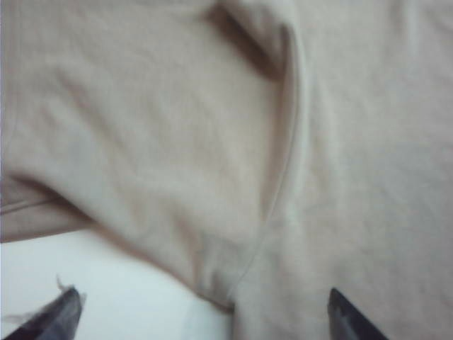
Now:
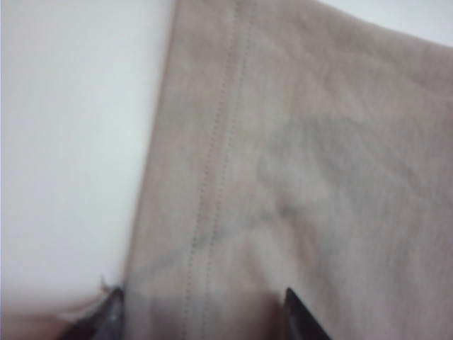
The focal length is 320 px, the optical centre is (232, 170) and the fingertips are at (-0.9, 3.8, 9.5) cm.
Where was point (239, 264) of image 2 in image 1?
[37, 114]
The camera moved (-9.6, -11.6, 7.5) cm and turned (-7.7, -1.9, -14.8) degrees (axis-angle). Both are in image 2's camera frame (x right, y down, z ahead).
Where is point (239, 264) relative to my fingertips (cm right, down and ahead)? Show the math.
Match in image 1: (37, 114)
Lens distortion: small
Corrected for the turn = (37, 114) rotated by (7.7, 1.9, 14.8) degrees = (70, 22)
Disparity in y = 22 - 264 = -242 px
Pixels from centre = 22 - 170 = -148 px
Depth = (focal length * move down - pixels from centre * move ahead) / disparity = (320 * (-11.6) - (-148) * 7.5) / (-242) = (-3712 - (-1110)) / (-242) = -2602 / (-242) = 10.8 cm
Right of the camera = (x - centre x) * depth / focal length = (239 - 232) * 10.8 / 320 = 0.2 cm
Down from the camera = (y - centre y) * depth / focal length = (264 - 170) * 10.8 / 320 = 3.2 cm
Offset = (right, down, depth) - fingertips = (0.2, 3.2, 10.8) - (-0.9, 3.8, 9.5) = (1.1, -0.6, 1.3) cm
If I closed now, would that point be between the fingertips? maybe
